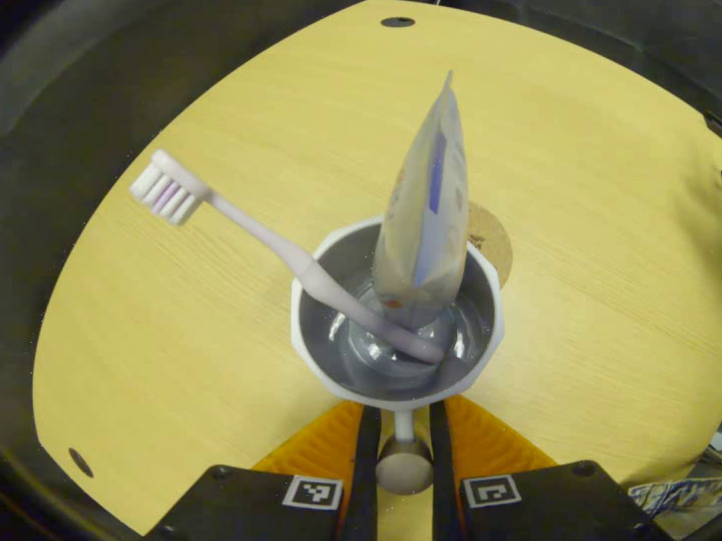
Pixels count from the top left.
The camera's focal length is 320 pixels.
The scene depth at the spot at (336, 435) is 105 mm.
The depth of the spot at (196, 69) is 389 mm.
The range from the camera to the spot at (214, 118) is 350 mm.
The depth of the spot at (447, 20) is 361 mm.
Going straight from the spot at (310, 152) to the spot at (144, 218) covers 225 mm.
